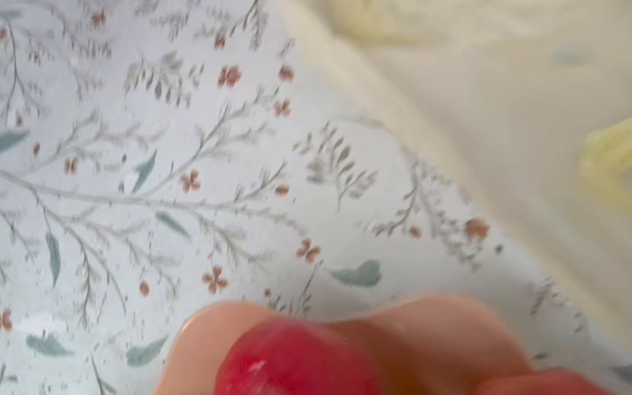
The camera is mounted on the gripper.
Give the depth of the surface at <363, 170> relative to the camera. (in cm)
29.8 cm.

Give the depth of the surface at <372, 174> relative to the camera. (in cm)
29.7 cm.

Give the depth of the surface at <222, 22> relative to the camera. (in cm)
34.6 cm.

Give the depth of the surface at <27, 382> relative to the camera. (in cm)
23.7 cm.

